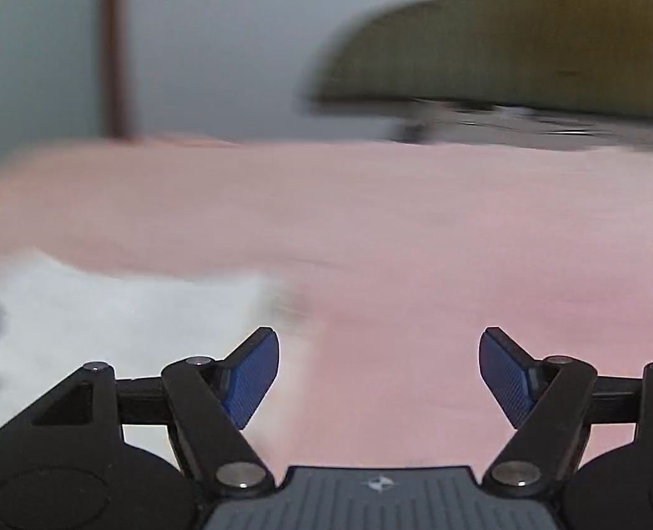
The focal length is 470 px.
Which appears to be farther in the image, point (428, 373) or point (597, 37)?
point (597, 37)

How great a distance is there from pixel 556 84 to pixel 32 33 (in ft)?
5.89

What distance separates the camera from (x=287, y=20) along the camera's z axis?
1.53 m

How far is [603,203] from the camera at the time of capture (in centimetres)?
58.1

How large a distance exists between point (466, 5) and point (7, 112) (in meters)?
1.52

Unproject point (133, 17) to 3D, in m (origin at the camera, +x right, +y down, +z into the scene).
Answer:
(-0.817, -0.978, 1.617)

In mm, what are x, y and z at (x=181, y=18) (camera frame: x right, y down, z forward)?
(-588, -936, 1595)

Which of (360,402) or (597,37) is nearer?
(360,402)

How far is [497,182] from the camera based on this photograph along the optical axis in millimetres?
662

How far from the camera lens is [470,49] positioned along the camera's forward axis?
1.40 m

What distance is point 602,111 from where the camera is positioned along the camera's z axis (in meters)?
1.40

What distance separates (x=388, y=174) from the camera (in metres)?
0.70

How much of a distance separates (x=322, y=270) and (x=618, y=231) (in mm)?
372

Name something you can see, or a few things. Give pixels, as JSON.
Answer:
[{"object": "pants", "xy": [90, 315]}]

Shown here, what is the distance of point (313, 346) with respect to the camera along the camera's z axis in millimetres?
354

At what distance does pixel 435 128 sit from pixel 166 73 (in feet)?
3.63

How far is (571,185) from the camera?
641 mm

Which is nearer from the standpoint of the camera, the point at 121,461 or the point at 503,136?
the point at 121,461
